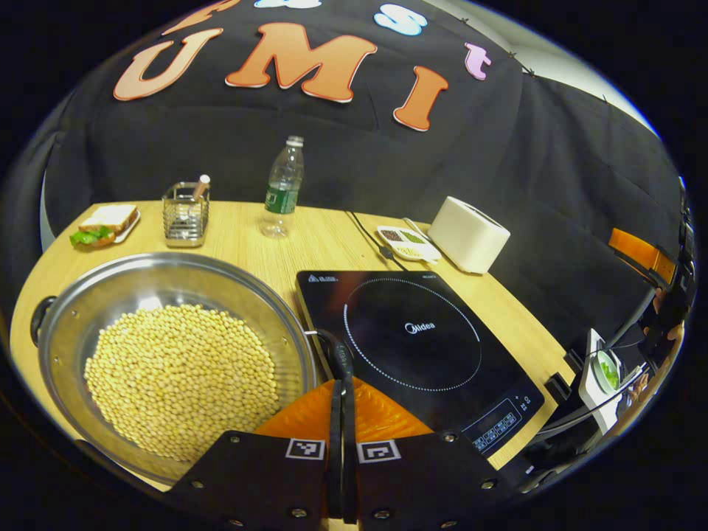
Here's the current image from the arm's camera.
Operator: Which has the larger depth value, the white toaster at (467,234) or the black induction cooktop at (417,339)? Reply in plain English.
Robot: It would be the white toaster.
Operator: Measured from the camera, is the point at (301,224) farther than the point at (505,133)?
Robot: no
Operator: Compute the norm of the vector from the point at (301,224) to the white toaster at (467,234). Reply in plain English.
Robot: I'd say 16.9in.
